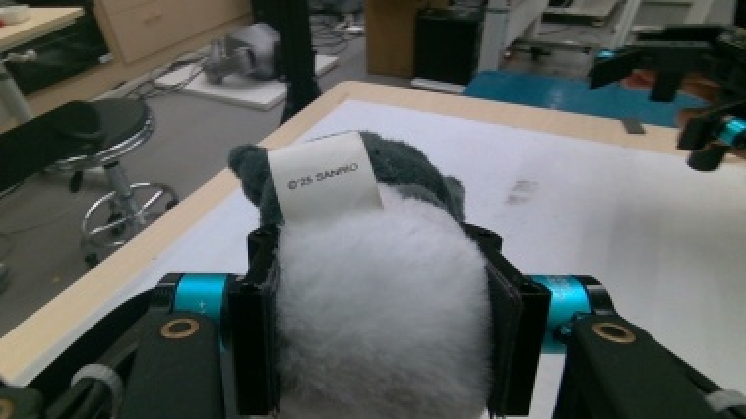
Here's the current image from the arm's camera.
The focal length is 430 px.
Find the true width of the white sewn-in label located at (321, 168).
A: 1.0 cm
B: 0.5 cm
C: 2.1 cm
C
Any idea how far the plush toy located at (382, 299) is from the white sewn-in label located at (321, 168)?
A: 1.0 cm
B: 1.5 cm
C: 3.2 cm
D: 2.2 cm
C
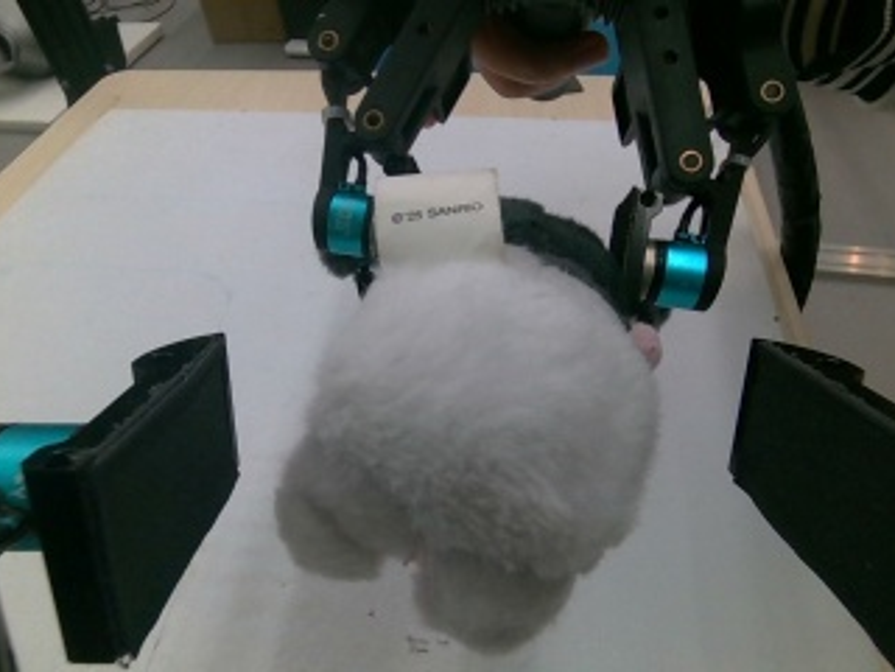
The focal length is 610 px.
Any idea how far the white sewn-in label located at (437, 208) is from the plush toy located at (468, 463)?
A: 2.2 cm
B: 3.6 cm
B
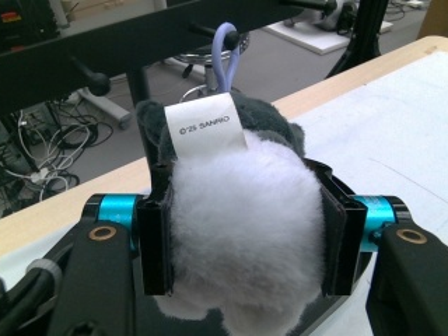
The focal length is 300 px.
Any idea how far the plush toy located at (247, 217) is from the white sewn-in label located at (203, 119)?
A: 6.2 cm
B: 3.1 cm
B
